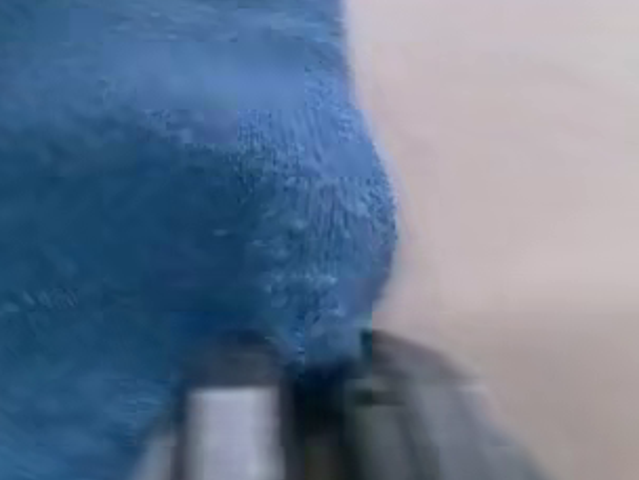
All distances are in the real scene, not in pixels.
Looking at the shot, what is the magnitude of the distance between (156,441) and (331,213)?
0.136ft

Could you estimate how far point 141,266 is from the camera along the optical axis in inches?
3.97

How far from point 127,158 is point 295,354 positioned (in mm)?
37

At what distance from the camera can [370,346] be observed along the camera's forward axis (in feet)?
0.286

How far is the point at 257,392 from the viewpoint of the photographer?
7.4 centimetres

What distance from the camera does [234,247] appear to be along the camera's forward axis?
9.9 cm

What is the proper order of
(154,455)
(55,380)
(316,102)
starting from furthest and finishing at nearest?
1. (316,102)
2. (55,380)
3. (154,455)

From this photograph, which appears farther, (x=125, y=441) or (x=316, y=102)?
(x=316, y=102)

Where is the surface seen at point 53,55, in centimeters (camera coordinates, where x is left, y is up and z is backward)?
(4.0, 2.8, -12.3)

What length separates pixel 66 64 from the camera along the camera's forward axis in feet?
0.398

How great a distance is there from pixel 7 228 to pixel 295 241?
1.47 inches

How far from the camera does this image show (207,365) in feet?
0.258

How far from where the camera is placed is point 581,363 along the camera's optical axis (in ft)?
0.349

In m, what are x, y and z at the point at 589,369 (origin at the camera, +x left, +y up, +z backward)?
(-0.033, -0.016, -0.106)

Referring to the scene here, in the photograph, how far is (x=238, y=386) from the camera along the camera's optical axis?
0.075 m

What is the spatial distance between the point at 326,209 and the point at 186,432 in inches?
1.65

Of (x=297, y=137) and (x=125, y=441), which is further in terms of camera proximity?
(x=297, y=137)

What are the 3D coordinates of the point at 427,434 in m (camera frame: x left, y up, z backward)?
(-0.009, -0.017, -0.072)

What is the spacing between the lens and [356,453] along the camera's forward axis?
0.071 meters

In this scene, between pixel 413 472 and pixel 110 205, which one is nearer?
pixel 413 472

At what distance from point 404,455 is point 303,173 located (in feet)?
0.149

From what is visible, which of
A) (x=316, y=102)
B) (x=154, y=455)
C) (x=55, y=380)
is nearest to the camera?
(x=154, y=455)

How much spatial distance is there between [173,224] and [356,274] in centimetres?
2.3
